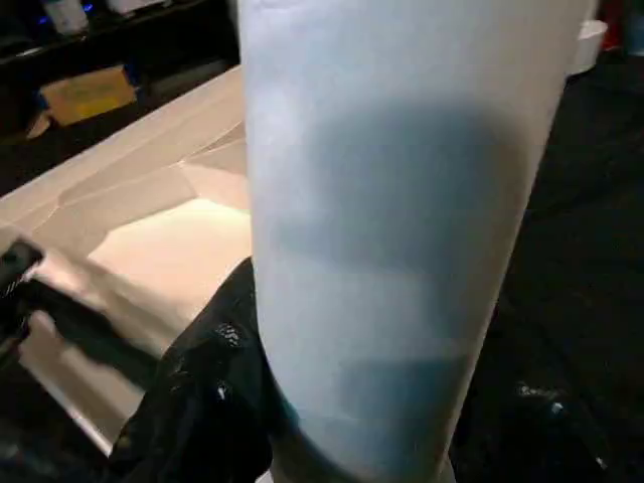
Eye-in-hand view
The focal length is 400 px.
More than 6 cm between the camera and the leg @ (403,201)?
no
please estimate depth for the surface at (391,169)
I'd estimate 4.5 cm.
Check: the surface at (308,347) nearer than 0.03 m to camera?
no
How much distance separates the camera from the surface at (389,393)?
6.2 cm.
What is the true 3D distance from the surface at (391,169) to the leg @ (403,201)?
Roughly 0.4 cm in a straight line.
